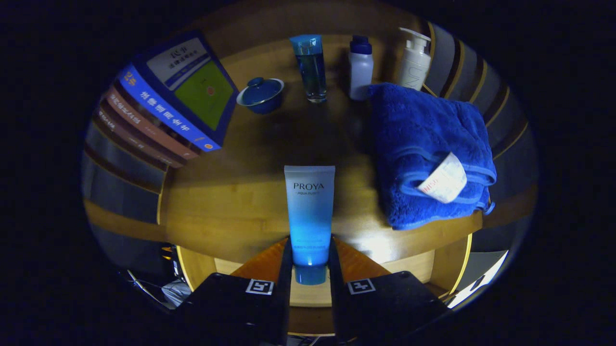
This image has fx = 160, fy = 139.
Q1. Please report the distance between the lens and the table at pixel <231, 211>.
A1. 17.1 centimetres

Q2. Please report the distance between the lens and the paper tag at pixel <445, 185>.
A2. 8.2 centimetres

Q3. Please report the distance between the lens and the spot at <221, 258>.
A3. 15.1 centimetres

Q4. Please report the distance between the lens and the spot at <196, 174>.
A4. 20.1 centimetres

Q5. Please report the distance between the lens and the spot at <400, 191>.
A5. 11.1 centimetres

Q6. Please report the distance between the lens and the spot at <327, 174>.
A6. 10.1 centimetres

